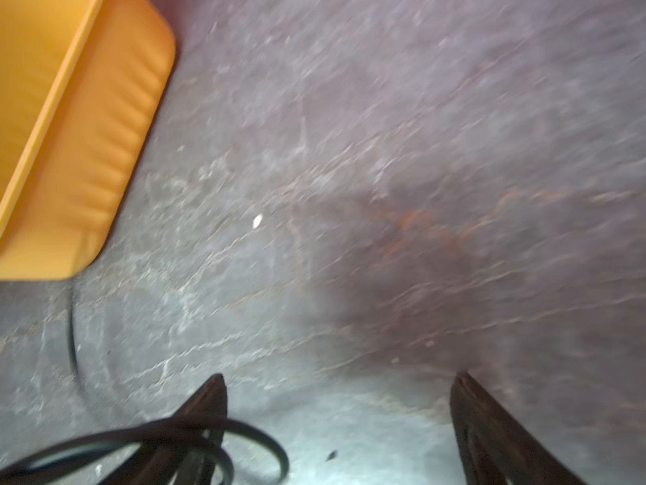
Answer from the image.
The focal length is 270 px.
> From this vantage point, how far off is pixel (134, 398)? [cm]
18.8 centimeters
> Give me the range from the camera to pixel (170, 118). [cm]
23.1 centimeters
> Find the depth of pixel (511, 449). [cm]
6.3 centimeters
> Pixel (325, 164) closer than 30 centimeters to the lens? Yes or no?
yes
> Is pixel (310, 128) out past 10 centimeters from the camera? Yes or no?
yes
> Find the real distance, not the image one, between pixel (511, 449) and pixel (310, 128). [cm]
17.0 centimeters
